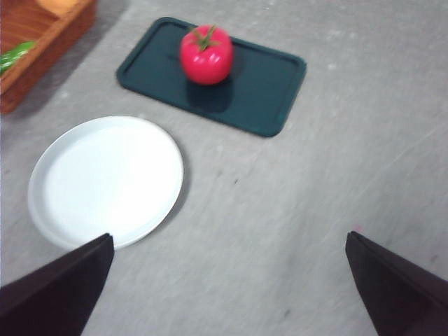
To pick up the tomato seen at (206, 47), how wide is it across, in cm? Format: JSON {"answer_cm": 7.3}
